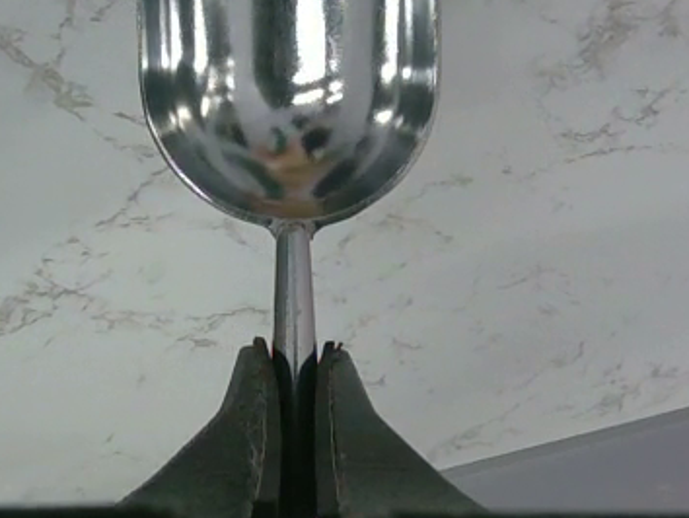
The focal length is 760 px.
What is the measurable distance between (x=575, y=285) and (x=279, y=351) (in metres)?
0.290

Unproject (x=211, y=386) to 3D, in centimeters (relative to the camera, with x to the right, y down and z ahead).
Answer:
(-6.9, 6.6, 39.0)

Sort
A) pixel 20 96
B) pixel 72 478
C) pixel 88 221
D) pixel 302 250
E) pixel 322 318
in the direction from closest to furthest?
1. pixel 302 250
2. pixel 20 96
3. pixel 88 221
4. pixel 322 318
5. pixel 72 478

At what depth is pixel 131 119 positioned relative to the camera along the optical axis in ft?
0.978

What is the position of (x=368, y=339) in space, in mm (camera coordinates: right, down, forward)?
(12, 41, 390)

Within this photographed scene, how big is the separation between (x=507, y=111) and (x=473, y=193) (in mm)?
41

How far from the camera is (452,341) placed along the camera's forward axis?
400 millimetres

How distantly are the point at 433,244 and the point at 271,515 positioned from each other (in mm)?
291

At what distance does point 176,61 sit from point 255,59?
0.014 metres

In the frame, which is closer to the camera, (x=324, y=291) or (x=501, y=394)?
(x=324, y=291)

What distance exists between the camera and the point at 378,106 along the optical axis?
0.461ft

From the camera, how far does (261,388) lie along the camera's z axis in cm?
11.9

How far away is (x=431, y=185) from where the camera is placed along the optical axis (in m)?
0.341

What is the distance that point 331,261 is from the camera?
1.168 ft

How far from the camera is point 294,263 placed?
134mm

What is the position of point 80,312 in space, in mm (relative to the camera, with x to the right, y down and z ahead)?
(-123, 25, 349)

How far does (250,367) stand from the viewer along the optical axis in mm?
131

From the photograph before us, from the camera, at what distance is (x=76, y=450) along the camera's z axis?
0.403 m

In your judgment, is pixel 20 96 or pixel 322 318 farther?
pixel 322 318

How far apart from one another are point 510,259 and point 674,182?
0.274 ft

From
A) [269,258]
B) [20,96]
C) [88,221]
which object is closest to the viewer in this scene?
[20,96]

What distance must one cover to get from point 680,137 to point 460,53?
11.7cm

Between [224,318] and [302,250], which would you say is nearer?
[302,250]
